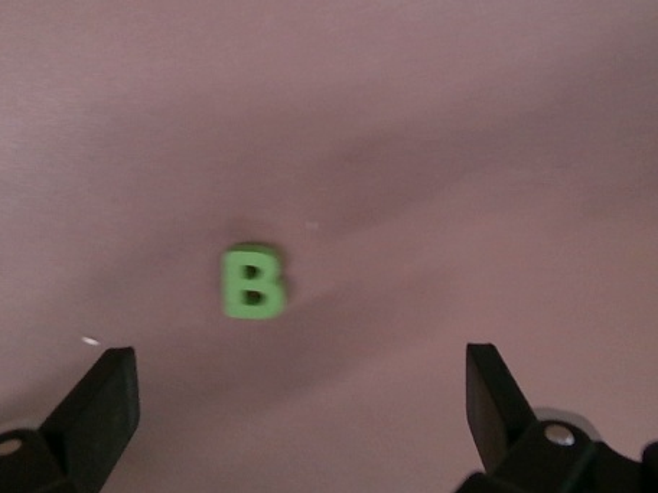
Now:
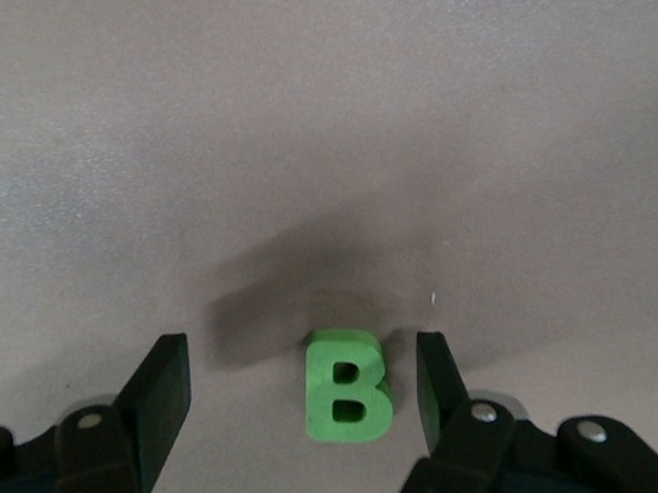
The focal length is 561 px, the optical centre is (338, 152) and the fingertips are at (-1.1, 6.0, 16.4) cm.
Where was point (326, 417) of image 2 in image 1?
[238, 302]
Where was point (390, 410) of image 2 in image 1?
[284, 297]
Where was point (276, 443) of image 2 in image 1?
[203, 320]
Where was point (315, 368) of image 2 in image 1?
[228, 269]
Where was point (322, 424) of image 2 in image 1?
[235, 306]
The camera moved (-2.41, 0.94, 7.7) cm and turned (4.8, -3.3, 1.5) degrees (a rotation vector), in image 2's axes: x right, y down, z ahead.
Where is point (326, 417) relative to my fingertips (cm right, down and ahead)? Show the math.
Same point in image 1: (238, 302)
Lens distortion: small
With the camera's turn undone = (238, 302) rotated by (-4.8, 3.3, -1.5) degrees = (273, 354)
Parallax in y = 354 − 417 = -63 px
Pixels from centre = 354 − 152 = 202 px
Depth = (focal length × move down − pixels from centre × move ahead) / parallax = (561 × 0.94 − 202 × 7.7) / (-63) = (527.34 − 1555.4) / (-63) = -1028.06 / (-63) = 16.3 cm
Right of the camera = (x − centre x) × depth / focal length = (326 − 338) × 16.3 / 561 = -0.3 cm
Down from the camera = (y − centre y) × depth / focal length = (417 − 152) × 16.3 / 561 = 7.7 cm
Offset = (right, down, depth) − fingertips = (-0.3, 7.7, 16.3) − (-1.1, 6.0, 16.4) = (0.8, 1.7, -0.1) cm
Between the fingers? maybe
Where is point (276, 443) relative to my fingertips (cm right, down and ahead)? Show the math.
Same point in image 1: (203, 320)
Lens distortion: small
With the camera's turn undone = (203, 320) rotated by (-4.8, 3.3, -1.5) degrees = (238, 373)
Parallax in y = 373 − 443 = -70 px
Pixels from centre = 373 − 152 = 221 px
Depth = (focal length × move down − pixels from centre × move ahead) / parallax = (561 × 0.94 − 221 × 7.7) / (-70) = (527.34 − 1701.7) / (-70) = -1174.36 / (-70) = 16.8 cm
Right of the camera = (x − centre x) × depth / focal length = (276 − 338) × 16.8 / 561 = -1.9 cm
Down from the camera = (y − centre y) × depth / focal length = (443 − 152) × 16.8 / 561 = 8.7 cm
Offset = (right, down, depth) − fingertips = (-1.9, 8.7, 16.8) − (-1.1, 6.0, 16.4) = (-0.8, 2.7, 0.4) cm
Between the fingers? no
